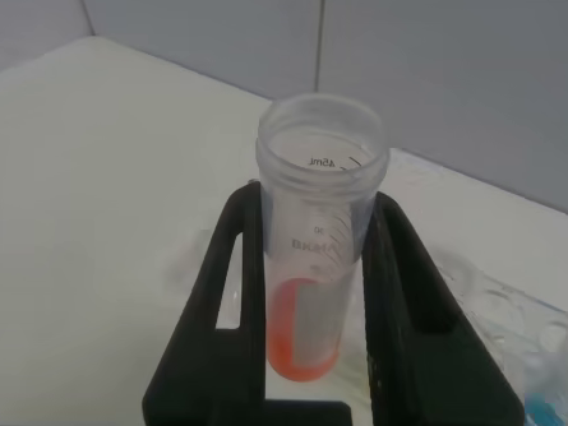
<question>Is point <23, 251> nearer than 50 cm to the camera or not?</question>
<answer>Yes.</answer>
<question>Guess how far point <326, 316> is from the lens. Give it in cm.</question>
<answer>About 13.2 cm.</answer>
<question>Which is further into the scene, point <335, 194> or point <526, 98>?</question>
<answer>Point <526, 98>.</answer>
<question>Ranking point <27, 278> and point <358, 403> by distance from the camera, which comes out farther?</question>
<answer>It's point <27, 278>.</answer>
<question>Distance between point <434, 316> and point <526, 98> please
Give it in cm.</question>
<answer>Roughly 33.3 cm in a straight line.</answer>
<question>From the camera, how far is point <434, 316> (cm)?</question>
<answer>Approximately 8.5 cm.</answer>
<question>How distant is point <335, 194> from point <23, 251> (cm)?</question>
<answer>Around 32.9 cm, point to point.</answer>
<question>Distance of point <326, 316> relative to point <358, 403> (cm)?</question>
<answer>They're about 16.1 cm apart.</answer>
